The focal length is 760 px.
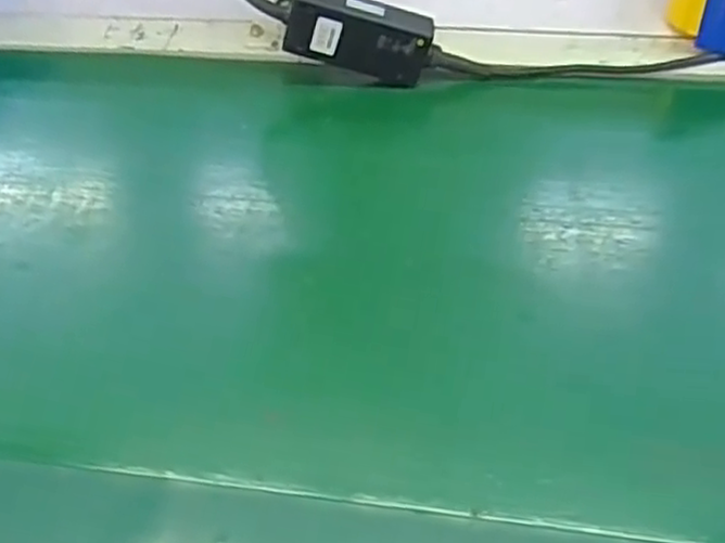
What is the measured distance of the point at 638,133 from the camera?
2.278 feet

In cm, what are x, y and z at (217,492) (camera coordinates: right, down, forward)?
(-7.8, 12.0, 40.3)

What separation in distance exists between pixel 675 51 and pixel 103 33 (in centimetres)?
50.7

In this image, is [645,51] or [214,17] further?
[214,17]

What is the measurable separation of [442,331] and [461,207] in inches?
4.82

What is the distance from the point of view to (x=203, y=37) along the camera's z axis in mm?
712

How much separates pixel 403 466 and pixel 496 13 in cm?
44.2

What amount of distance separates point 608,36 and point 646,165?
11.8 cm

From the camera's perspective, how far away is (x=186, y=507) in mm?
398

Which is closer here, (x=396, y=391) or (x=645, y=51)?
(x=645, y=51)

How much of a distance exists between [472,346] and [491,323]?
29 millimetres

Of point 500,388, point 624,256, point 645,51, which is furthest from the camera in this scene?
point 500,388

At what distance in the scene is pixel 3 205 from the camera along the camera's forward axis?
57.0 cm

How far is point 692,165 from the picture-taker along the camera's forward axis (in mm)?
677

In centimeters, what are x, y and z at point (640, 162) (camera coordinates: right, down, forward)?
(24.8, -9.6, 70.0)

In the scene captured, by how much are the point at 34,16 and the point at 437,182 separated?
1.401ft

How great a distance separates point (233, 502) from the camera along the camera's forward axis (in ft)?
1.320

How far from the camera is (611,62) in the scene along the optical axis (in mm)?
662

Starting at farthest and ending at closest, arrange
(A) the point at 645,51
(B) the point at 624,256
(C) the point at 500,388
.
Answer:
(C) the point at 500,388 > (A) the point at 645,51 > (B) the point at 624,256

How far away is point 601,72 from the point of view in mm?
655

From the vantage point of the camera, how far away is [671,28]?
68.1cm

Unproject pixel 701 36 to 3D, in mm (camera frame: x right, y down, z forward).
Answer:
(282, -195, 663)

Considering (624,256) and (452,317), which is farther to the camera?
(452,317)
